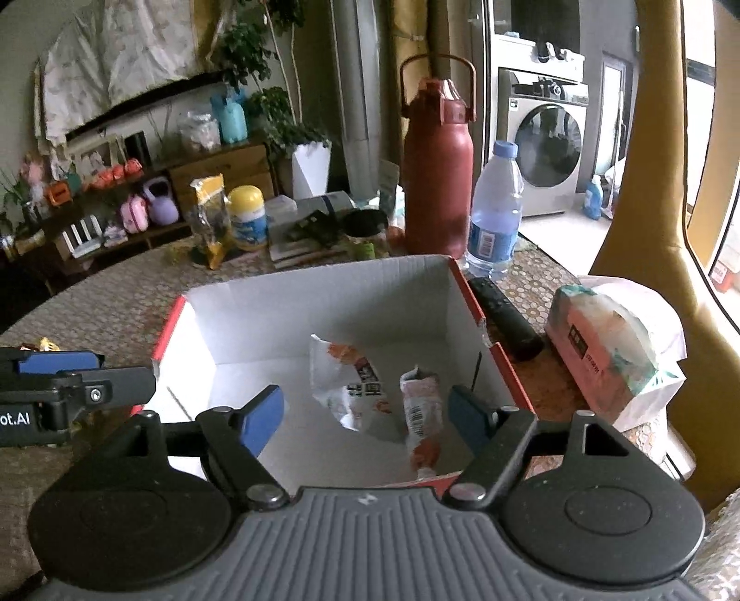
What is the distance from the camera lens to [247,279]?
0.320 metres

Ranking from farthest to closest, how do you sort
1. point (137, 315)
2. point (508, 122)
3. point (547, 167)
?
point (547, 167)
point (508, 122)
point (137, 315)

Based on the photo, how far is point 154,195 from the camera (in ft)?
4.879

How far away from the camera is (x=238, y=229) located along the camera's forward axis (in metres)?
0.545

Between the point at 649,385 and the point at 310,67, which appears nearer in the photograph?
the point at 649,385

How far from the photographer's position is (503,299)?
39.9 centimetres

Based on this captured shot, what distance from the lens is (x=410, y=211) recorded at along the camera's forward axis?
484mm

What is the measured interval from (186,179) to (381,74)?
105.5 centimetres

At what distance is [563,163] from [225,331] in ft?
6.397

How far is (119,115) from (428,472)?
6.902 feet

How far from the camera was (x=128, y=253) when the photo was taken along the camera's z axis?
172.5 centimetres

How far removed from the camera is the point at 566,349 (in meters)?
0.320

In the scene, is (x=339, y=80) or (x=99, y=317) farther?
(x=339, y=80)

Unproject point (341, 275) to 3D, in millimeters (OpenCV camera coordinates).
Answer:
(-24, -32, 328)

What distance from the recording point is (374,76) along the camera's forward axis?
133.7cm

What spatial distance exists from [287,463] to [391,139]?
5.220 feet

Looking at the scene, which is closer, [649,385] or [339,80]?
[649,385]

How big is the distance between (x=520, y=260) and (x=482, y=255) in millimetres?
104

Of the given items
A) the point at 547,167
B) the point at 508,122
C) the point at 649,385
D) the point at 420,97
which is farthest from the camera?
the point at 547,167

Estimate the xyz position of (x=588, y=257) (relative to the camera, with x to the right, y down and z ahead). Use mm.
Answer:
(1136, -264, 1498)

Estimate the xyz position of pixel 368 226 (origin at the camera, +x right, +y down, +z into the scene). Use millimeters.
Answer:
(2, -110, 449)

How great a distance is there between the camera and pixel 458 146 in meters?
0.406

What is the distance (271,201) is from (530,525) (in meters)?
0.622
